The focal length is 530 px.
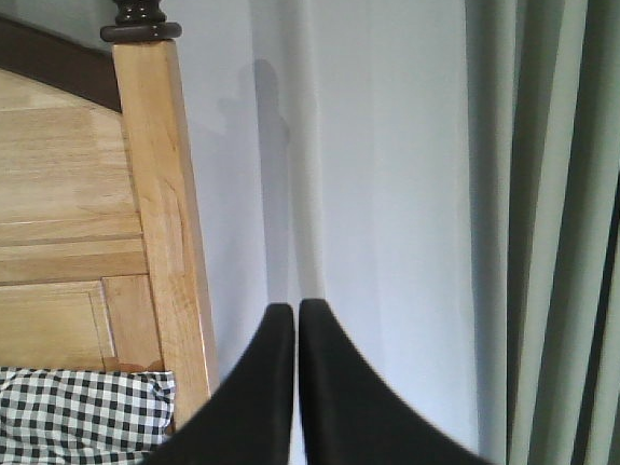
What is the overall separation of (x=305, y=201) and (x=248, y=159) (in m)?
0.123

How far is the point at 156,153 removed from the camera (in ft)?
2.125

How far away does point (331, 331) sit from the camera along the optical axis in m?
0.105

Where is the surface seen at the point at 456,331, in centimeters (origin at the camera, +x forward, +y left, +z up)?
(84.2, -22.5, -15.2)

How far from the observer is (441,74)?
741mm

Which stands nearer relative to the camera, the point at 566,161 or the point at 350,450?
the point at 350,450

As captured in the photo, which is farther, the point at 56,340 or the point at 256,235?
the point at 256,235

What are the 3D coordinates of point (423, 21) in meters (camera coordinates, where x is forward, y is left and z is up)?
(0.724, -0.154, 0.288)

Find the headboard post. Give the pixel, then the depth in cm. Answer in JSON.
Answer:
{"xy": [165, 206], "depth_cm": 67.2}

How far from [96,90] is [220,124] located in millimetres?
199

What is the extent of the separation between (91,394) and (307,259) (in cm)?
33.3

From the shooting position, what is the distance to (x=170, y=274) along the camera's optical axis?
0.704 m

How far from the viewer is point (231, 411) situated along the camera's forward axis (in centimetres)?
7.8

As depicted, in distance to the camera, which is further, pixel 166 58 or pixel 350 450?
pixel 166 58

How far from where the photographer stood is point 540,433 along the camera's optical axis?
108.6cm

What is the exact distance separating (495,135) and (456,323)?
11.67 inches

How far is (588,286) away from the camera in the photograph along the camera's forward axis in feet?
3.070

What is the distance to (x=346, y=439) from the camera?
0.229ft
